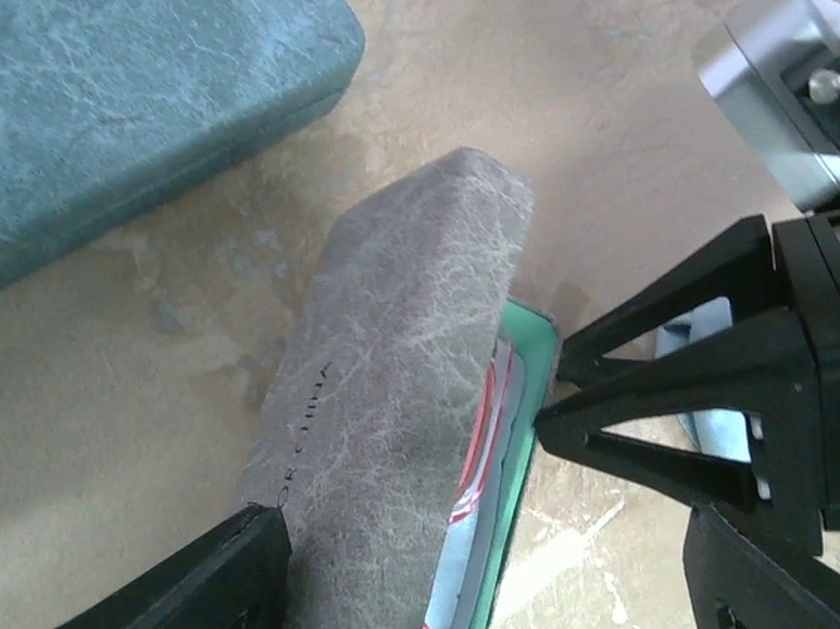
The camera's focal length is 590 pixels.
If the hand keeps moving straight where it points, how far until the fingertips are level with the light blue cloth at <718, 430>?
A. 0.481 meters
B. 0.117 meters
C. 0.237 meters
B.
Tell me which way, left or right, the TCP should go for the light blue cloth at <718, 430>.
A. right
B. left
A.
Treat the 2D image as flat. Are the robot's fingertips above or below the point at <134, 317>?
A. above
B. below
B.
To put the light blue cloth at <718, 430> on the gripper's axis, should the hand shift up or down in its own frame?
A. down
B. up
A.
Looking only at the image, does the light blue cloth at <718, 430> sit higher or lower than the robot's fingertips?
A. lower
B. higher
B.
